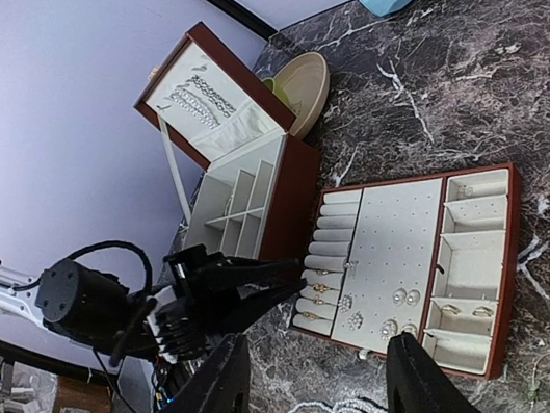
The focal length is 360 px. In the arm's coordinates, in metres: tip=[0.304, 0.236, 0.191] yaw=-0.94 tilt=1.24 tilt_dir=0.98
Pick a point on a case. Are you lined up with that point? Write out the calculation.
Case: pixel (413, 256)
Going straight down, the gripper lands at: (506, 359)
Error right in the picture ≈ -0.055 m
Error up in the picture ≈ 0.095 m
Picture right, in the arm's axes = (cos(yaw), sin(yaw)) = (cos(-0.94), sin(-0.94)) = (0.590, -0.808)
Picture up, in the arm's axes = (-sin(yaw), cos(yaw)) = (0.808, 0.590)
Move = error right × picture right + error up × picture up = -0.055 × (0.590, -0.808) + 0.095 × (0.808, 0.590) = (0.044, 0.100) m
Goal = tip + move = (0.304, 0.236) + (0.044, 0.100) = (0.348, 0.336) m
Length of the move = √(0.044² + 0.100²) = 0.109 m
Lined up (within 0.02 m)? 0.109 ≥ 0.02, so no
